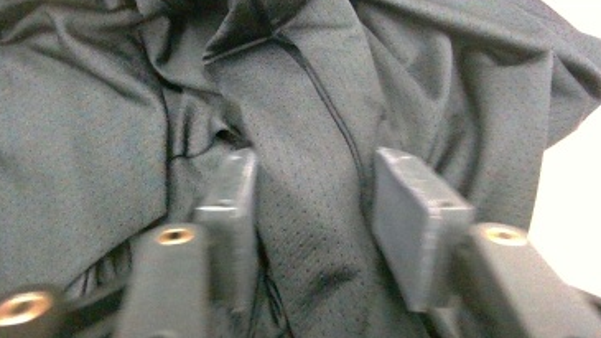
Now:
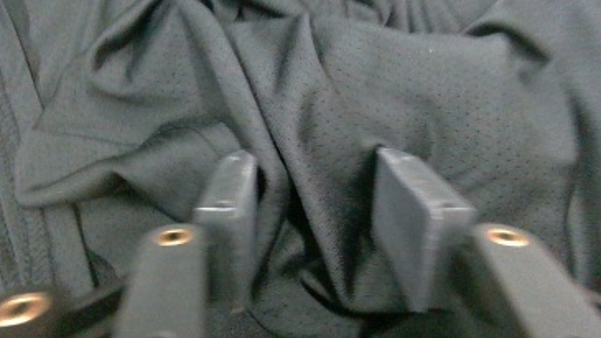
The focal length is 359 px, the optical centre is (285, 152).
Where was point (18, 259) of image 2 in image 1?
out of view
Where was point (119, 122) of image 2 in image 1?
out of view
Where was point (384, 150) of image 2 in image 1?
moved
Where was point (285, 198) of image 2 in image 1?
moved
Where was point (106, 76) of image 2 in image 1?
out of view
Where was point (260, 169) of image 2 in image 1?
moved
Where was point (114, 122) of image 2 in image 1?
out of view
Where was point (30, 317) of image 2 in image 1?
on the gripper
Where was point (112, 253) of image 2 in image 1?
out of view
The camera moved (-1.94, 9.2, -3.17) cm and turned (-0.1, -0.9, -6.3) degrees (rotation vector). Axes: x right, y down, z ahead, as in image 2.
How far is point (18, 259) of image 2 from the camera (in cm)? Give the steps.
Same point in image 1: out of view, so can't triangulate
Estimated depth ≈ 10.2 cm
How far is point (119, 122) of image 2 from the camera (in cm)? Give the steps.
Same point in image 1: out of view, so can't triangulate
Estimated depth ≈ 12.0 cm
